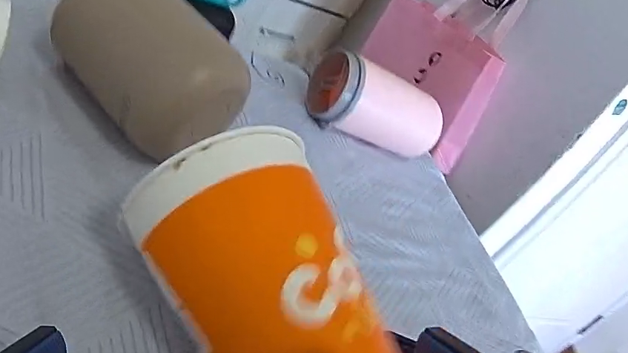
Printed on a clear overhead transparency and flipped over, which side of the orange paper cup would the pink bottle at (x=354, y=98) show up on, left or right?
left
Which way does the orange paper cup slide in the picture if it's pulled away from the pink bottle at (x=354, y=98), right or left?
left
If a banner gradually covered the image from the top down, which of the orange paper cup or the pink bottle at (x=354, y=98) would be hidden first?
the pink bottle
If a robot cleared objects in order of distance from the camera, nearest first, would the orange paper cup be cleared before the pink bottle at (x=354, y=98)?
yes
